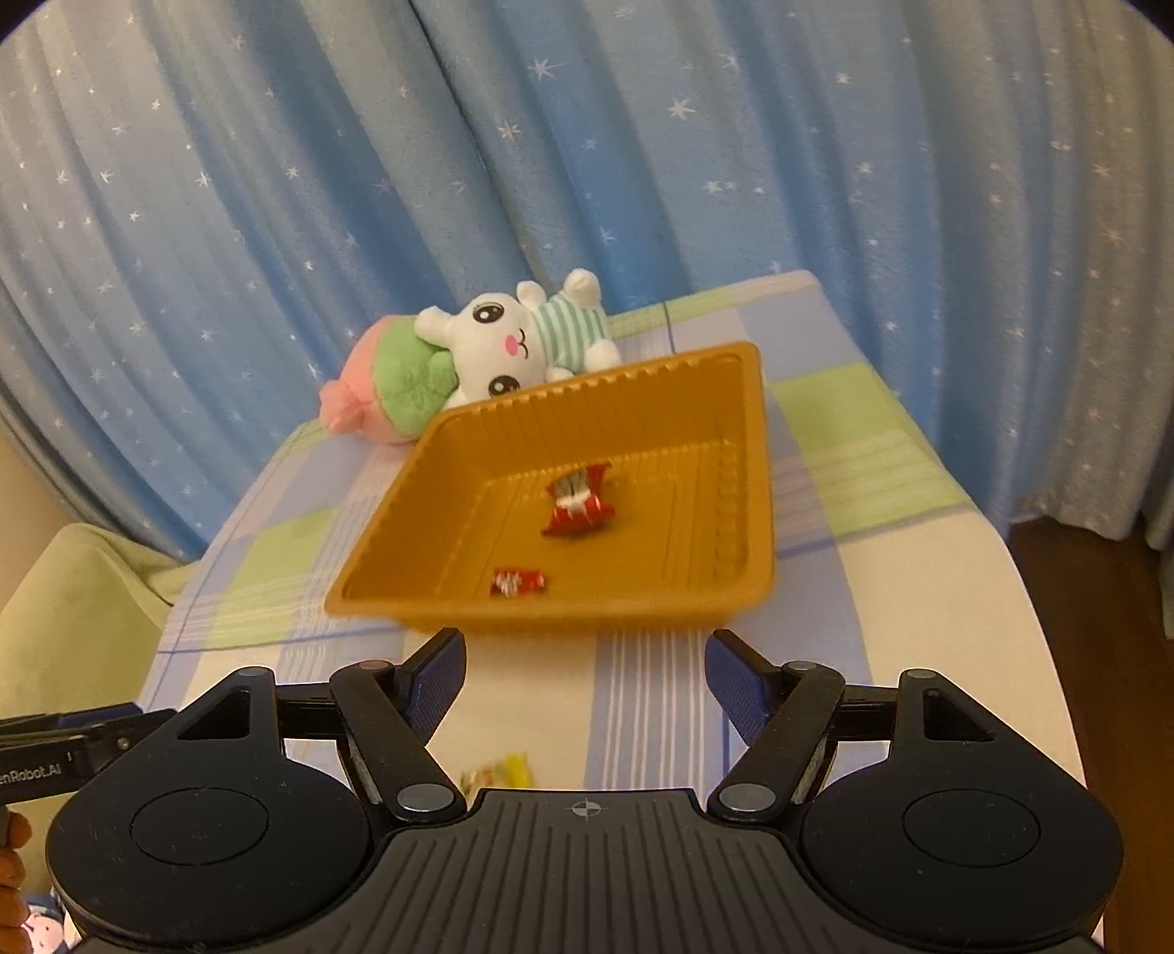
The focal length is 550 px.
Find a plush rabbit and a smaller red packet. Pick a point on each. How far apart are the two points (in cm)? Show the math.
Plush rabbit: pixel (507, 346), depth ≈ 49.8 cm
Smaller red packet: pixel (519, 582), depth ≈ 35.4 cm
Gap across the image ≈ 20.2 cm
Depth gap = 49.8 - 35.4 = 14.4 cm
Distance = √(gap across the image² + depth gap²) = √(20.2² + 14.4²) = 24.8 cm
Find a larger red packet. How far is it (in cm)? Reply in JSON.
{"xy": [578, 507], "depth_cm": 36.3}
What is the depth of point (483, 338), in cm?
49.6
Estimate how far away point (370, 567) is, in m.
0.358
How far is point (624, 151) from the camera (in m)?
0.583
